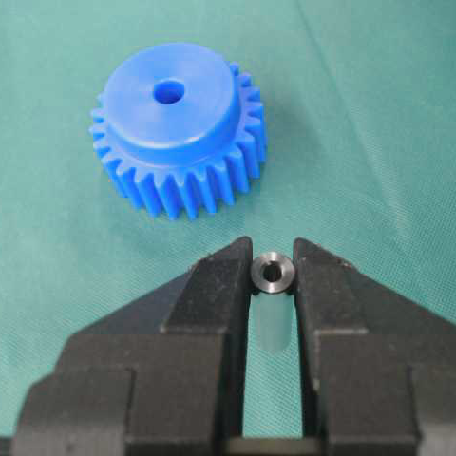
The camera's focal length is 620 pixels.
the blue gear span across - 3.0 in.
